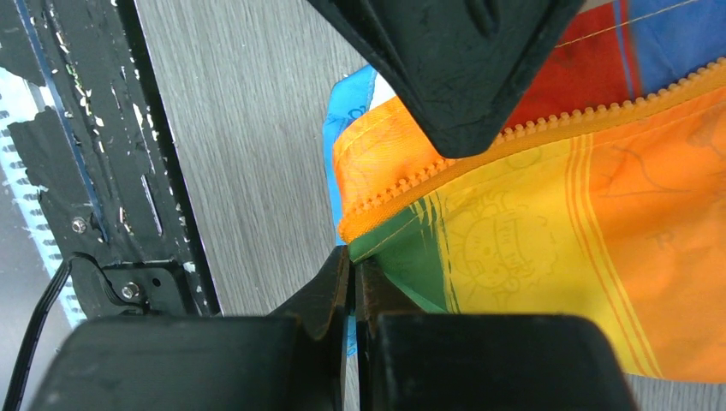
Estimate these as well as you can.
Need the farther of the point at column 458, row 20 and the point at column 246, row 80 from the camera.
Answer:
the point at column 246, row 80
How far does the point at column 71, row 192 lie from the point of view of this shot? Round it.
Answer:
9 in
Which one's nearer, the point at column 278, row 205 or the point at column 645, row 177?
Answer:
the point at column 645, row 177
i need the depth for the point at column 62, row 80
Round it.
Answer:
8 in
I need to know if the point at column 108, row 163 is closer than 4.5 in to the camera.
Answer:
nope
